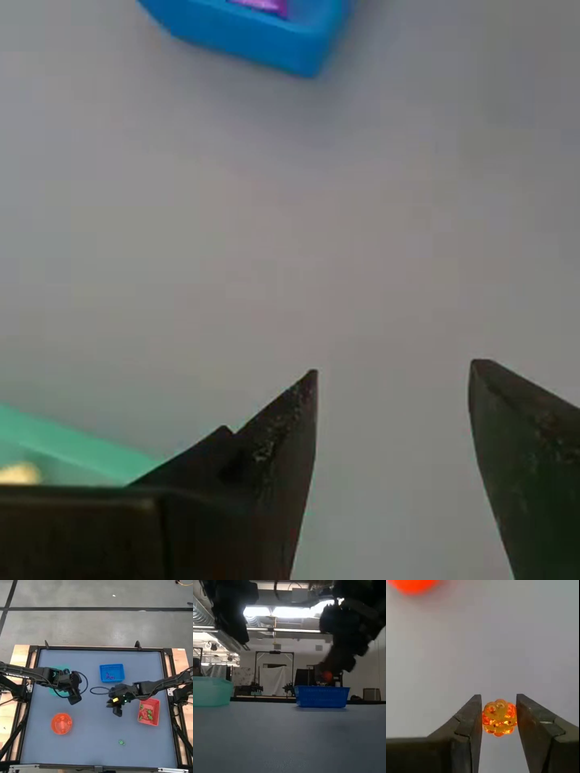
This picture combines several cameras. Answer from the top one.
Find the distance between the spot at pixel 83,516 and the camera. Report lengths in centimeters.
I'd say 3.6 centimeters.
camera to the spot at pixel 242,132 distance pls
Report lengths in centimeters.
Depth: 28.0 centimeters.
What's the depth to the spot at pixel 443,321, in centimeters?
Looks like 25.1 centimeters.
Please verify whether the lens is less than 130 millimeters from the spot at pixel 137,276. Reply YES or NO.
NO
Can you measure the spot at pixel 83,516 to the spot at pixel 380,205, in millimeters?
It's about 244 millimeters.
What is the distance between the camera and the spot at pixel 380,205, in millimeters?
About 265 millimeters from the camera.
